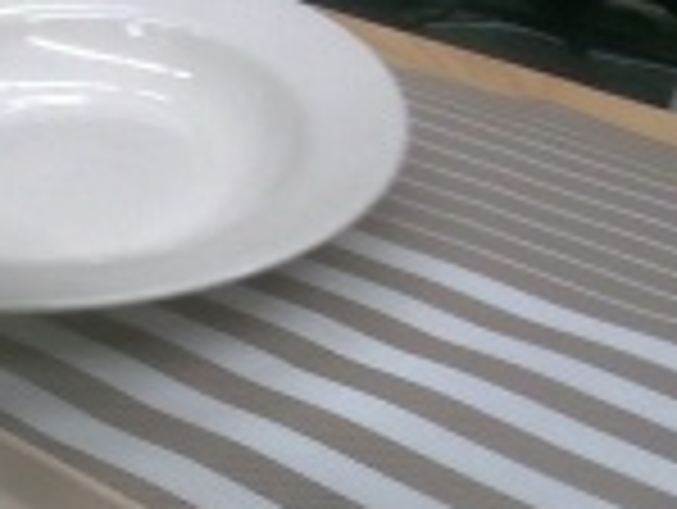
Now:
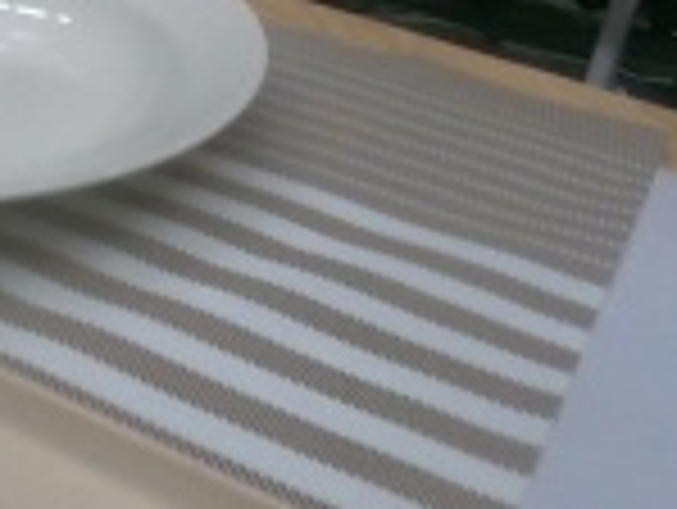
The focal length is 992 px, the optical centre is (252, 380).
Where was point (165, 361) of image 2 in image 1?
[312, 483]
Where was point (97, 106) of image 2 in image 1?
[218, 172]
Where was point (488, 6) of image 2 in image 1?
[574, 15]
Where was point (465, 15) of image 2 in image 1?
[549, 24]
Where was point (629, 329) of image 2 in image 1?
out of view
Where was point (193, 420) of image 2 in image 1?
out of view
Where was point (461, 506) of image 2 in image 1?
out of view
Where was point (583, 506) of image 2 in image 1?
out of view
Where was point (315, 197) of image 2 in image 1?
[462, 278]
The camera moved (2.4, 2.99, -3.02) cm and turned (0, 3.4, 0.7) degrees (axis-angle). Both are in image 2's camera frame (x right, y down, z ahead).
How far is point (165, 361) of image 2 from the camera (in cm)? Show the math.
Same point in image 1: (312, 483)
Lens distortion: small
Without the rotation = (312, 483) rotated by (0, -3.4, -0.7) degrees = (254, 482)
Shift in y = 482 - 361 = 121 px
Pixels from centre = 482 - 380 = 102 px
Depth = (focal length * move down - pixels from centre * move ahead) / shift = (992 * 2.99 - 102 * (-3.02)) / 121 = (2966.08 - (-308.04)) / 121 = 3274.12 / 121 = 27.1 cm
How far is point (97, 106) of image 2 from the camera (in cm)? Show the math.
Same point in image 1: (218, 172)
Lens distortion: small
Without the rotation = (218, 172) rotated by (0, -3.4, -0.7) degrees = (156, 172)
Shift in y = 172 - 106 = 66 px
Pixels from centre = 172 - 380 = -208 px
Depth = (focal length * move down - pixels from centre * move ahead) / shift = (992 * 2.99 - (-208) * (-3.02)) / 66 = (2966.08 - 628.16) / 66 = 2337.92 / 66 = 35.4 cm
